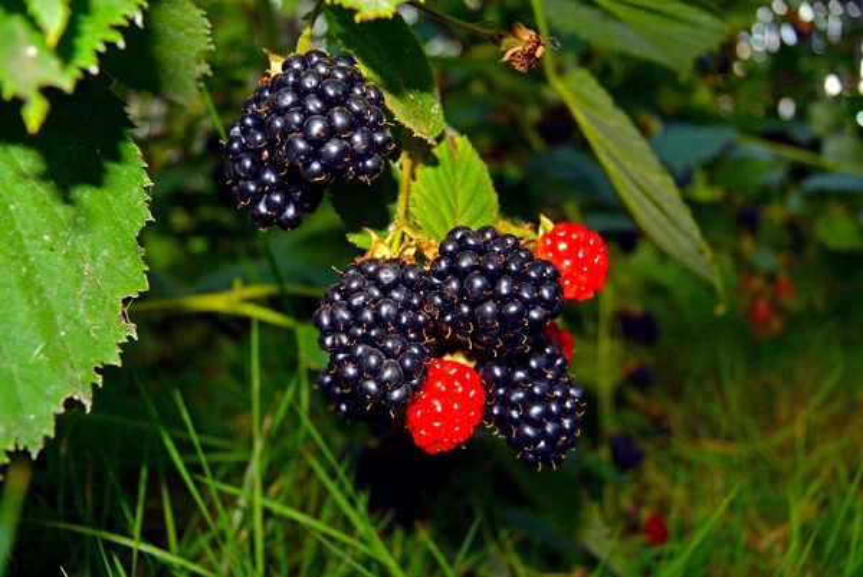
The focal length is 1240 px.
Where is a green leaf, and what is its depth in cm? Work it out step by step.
Pixel: (637, 173)
Edges: (568, 75), (718, 288)
Size in pixels = sqrt((718 - 568)^2 + (288 - 75)^2) = 261 px
True size: about 4.9 cm
Depth = focal length * true size / size in pixels = 1240 * 4.9 / 261 = 23.3 cm
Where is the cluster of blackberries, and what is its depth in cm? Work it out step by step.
Pixel: (463, 310)
Edges: (322, 304), (578, 387)
Size in pixels = sqrt((578 - 322)^2 + (387 - 304)^2) = 269 px
True size: about 3.9 cm
Depth = focal length * true size / size in pixels = 1240 * 3.9 / 269 = 18.0 cm
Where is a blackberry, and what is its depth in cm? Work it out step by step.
Pixel: (305, 137)
Edges: (243, 205), (361, 74)
Size in pixels = sqrt((361 - 243)^2 + (205 - 74)^2) = 176 px
True size: about 2.5 cm
Depth = focal length * true size / size in pixels = 1240 * 2.5 / 176 = 17.6 cm
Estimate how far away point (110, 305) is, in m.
0.175
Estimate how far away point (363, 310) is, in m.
0.173
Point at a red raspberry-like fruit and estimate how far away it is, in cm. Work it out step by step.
Pixel: (446, 407)
Edges: (426, 451), (465, 366)
Size in pixels = sqrt((465 - 426)^2 + (451 - 366)^2) = 94 px
True size: about 1.4 cm
Depth = focal length * true size / size in pixels = 1240 * 1.4 / 94 = 18.5 cm
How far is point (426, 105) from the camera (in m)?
0.187
